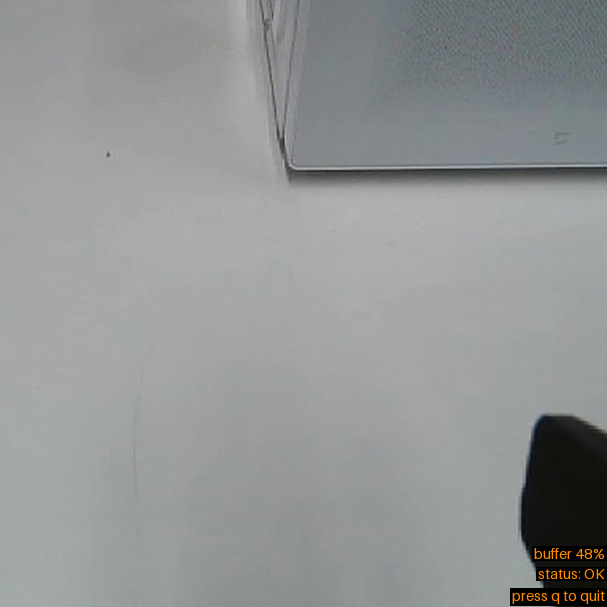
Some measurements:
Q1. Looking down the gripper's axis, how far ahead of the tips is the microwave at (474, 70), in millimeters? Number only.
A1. 404

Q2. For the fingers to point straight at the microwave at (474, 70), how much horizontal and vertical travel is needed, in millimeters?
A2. 162 right, then 53 up

